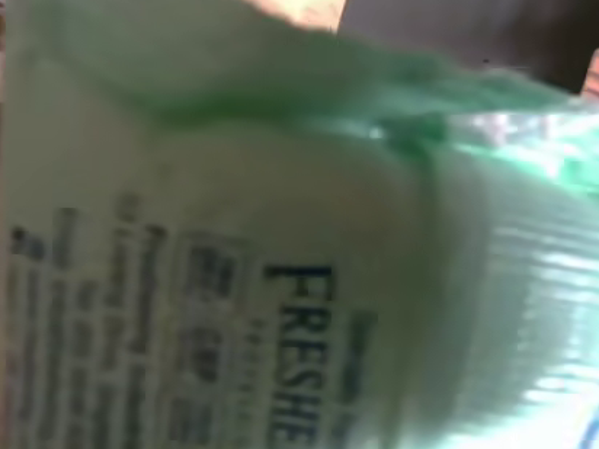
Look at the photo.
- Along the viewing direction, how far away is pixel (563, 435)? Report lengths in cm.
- ~5.6 cm
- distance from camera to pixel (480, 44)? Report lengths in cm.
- ~13.3 cm
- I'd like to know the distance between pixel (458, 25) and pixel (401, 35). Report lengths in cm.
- ~1.7 cm
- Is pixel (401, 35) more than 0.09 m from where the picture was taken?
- yep
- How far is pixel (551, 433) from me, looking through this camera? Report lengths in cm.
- ~5.7 cm
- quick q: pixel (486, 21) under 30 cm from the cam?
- yep
